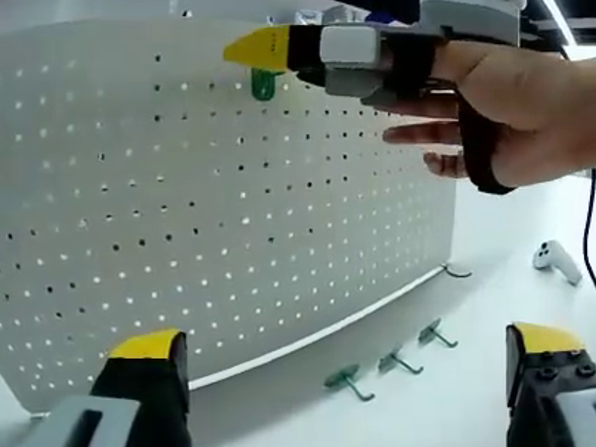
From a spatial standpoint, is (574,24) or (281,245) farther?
(574,24)

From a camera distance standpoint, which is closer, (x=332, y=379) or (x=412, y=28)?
(x=412, y=28)

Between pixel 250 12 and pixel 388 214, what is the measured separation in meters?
2.887

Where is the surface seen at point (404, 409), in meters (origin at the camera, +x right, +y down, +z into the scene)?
(0.099, 0.193, 0.264)

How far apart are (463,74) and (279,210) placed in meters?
0.227

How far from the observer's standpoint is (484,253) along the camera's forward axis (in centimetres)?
58.5

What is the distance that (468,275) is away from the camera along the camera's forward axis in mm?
508

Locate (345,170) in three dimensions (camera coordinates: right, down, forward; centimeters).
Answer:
(5.6, -6.2, 36.0)

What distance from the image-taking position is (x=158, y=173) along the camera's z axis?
249mm

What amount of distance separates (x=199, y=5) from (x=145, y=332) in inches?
114.11

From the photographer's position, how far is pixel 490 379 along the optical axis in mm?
271

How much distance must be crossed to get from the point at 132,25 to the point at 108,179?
130 mm

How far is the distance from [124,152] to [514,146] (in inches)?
11.06

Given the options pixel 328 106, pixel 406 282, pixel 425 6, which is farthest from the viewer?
pixel 406 282

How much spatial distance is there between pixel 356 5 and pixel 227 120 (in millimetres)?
3775

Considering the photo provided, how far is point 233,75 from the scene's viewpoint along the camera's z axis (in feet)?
0.857

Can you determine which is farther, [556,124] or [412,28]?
[412,28]

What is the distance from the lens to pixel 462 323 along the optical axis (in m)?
0.382

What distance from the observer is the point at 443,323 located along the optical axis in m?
0.392

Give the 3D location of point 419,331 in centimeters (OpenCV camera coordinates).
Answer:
(16.0, 15.2, 38.7)

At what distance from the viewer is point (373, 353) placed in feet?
1.174

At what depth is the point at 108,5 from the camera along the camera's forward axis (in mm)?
1789

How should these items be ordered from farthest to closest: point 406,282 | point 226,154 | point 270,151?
point 406,282 → point 270,151 → point 226,154
